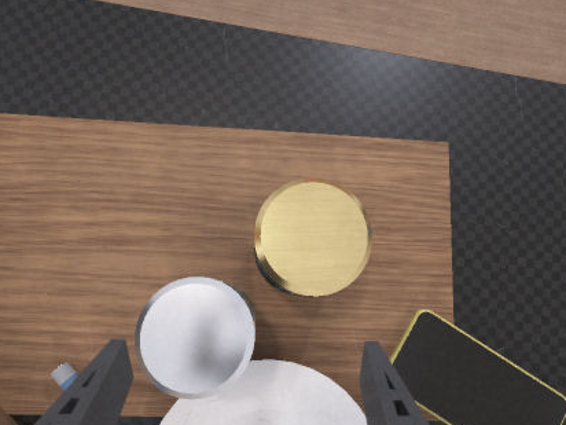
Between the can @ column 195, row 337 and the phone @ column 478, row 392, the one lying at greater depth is the phone.
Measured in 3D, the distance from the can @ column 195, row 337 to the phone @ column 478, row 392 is 254 millimeters.
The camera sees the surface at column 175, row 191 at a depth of 361 millimeters.
